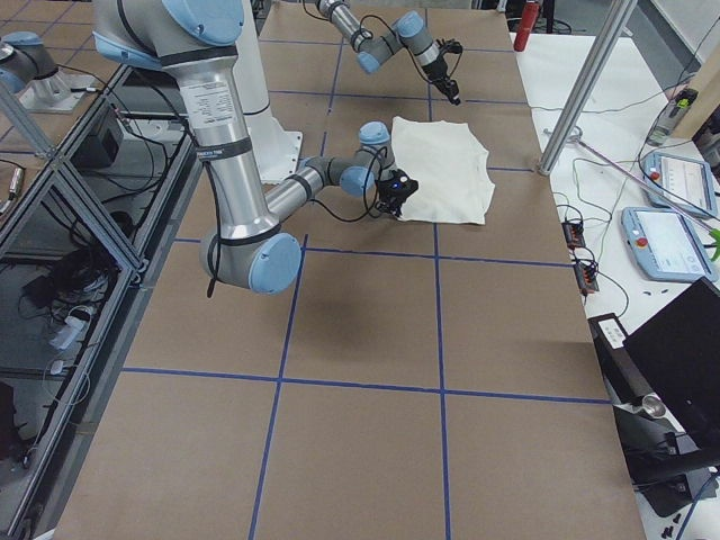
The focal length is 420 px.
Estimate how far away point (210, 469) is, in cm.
91.1
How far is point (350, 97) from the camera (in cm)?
170.8
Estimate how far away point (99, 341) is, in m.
1.899
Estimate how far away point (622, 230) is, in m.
1.433
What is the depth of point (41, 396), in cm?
173.3
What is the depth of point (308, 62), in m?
1.864
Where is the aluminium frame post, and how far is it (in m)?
(615, 20), 1.017 m
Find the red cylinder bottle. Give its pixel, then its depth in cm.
(529, 18), 198.5 cm
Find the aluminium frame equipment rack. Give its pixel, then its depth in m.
(89, 225), 1.811 m
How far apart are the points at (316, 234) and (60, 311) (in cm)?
147.1
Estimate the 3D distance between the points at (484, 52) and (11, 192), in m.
1.981
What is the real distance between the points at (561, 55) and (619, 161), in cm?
78.8
